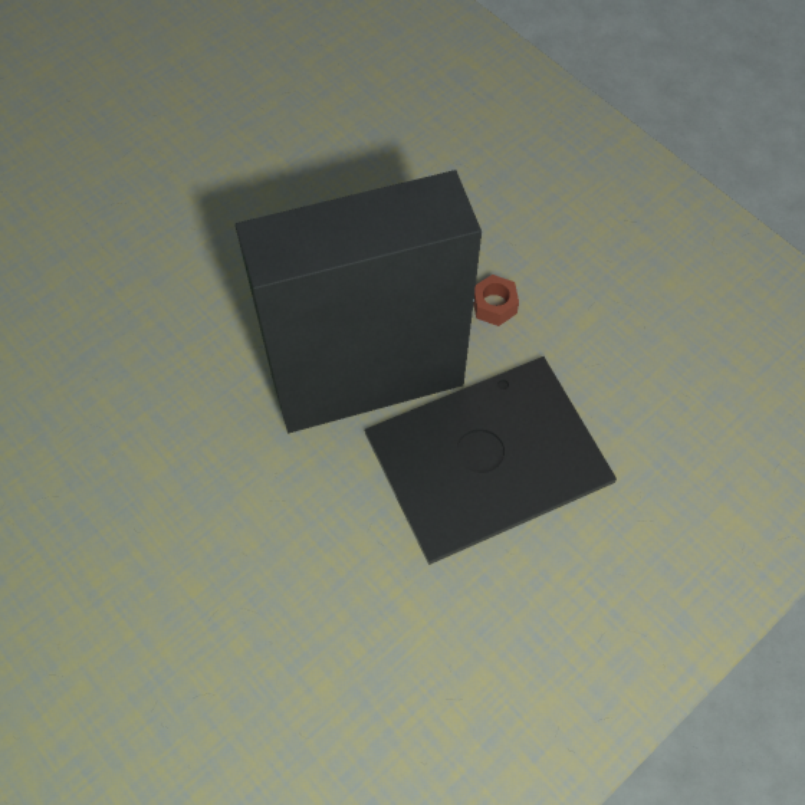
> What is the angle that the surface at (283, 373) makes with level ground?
90°
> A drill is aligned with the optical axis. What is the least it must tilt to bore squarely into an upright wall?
63°
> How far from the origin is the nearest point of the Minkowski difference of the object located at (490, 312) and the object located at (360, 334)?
34 millimeters
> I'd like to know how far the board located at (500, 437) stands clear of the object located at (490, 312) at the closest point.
49 millimeters
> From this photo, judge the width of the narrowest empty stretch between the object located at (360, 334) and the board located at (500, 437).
6 millimeters
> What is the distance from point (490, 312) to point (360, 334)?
187 millimeters
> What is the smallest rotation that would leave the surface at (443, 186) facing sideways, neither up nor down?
90°
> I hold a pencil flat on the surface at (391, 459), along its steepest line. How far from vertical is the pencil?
90°
